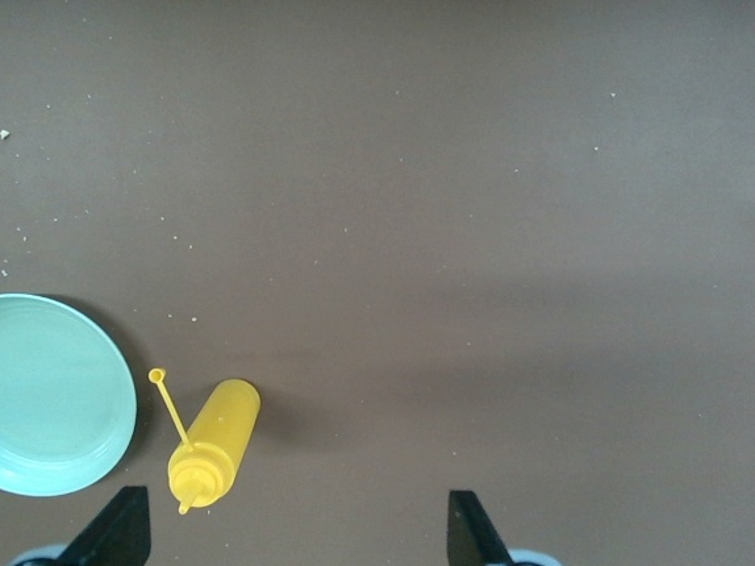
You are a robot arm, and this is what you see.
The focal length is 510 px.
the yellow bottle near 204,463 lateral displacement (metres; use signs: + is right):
-0.08
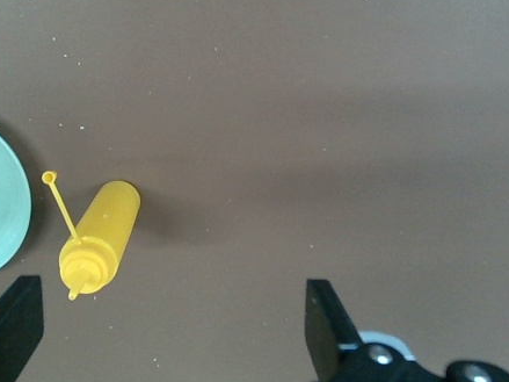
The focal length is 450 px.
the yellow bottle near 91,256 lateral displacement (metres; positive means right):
-0.08
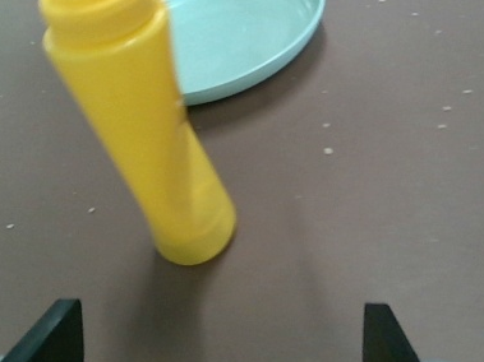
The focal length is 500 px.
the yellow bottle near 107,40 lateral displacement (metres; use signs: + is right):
-0.04
